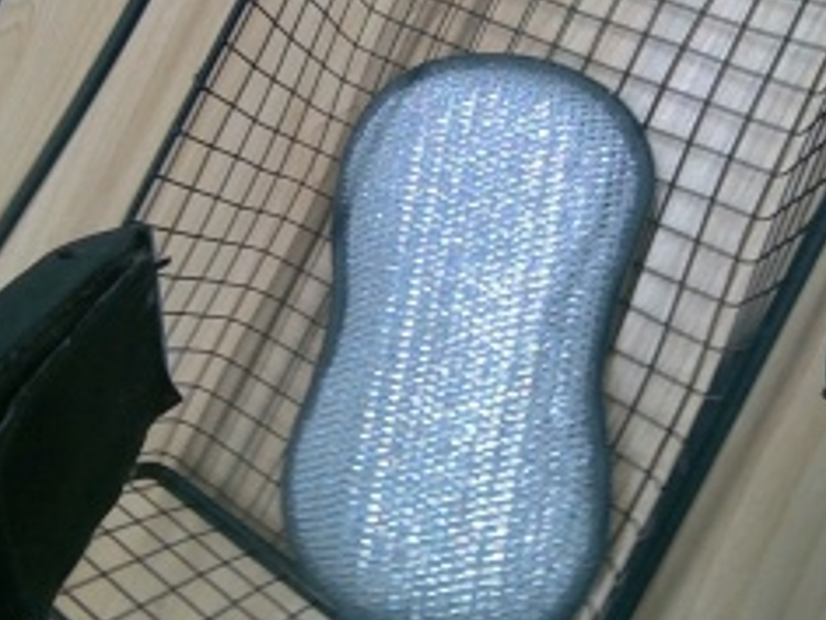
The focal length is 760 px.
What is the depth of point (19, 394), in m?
0.063
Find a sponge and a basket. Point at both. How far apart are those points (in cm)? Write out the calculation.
Sponge: pixel (467, 355), depth ≈ 21.9 cm
Basket: pixel (792, 267), depth ≈ 13.8 cm
Gap in the image plane ≈ 6.2 cm
Depth gap = 21.9 - 13.8 = 8.1 cm
Distance = √(gap in the image plane² + depth gap²) = √(6.2² + 8.1²) = 10.2 cm
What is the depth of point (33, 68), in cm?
32.8
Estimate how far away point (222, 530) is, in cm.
26.0
